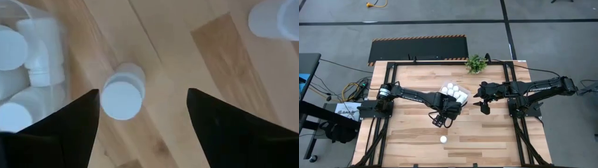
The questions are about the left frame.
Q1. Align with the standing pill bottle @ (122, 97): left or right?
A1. Left

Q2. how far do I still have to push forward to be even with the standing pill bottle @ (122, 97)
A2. 46 mm

